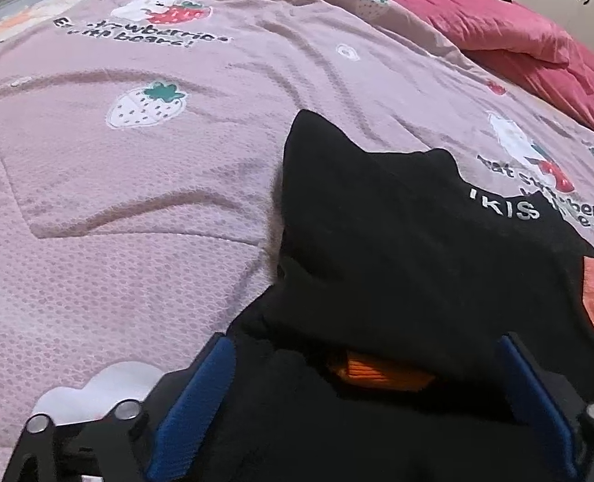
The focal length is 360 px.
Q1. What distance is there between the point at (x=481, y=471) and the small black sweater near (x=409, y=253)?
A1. About 12.7 centimeters.

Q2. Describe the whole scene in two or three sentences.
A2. A black garment with white lettering and some orange parts lies partly folded on a pale pink cover printed with strawberries. A brighter pink fabric is bunched up at the upper right. Two gripper fingers reach in from the bottom of the view.

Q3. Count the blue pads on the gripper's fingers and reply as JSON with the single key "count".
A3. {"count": 2}

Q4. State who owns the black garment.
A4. Can't tell from the photo.

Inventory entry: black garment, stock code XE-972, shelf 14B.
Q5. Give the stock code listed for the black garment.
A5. The stock code listed for the black garment is XE-972.

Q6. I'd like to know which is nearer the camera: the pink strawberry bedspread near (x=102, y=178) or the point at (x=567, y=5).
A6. The pink strawberry bedspread near (x=102, y=178).

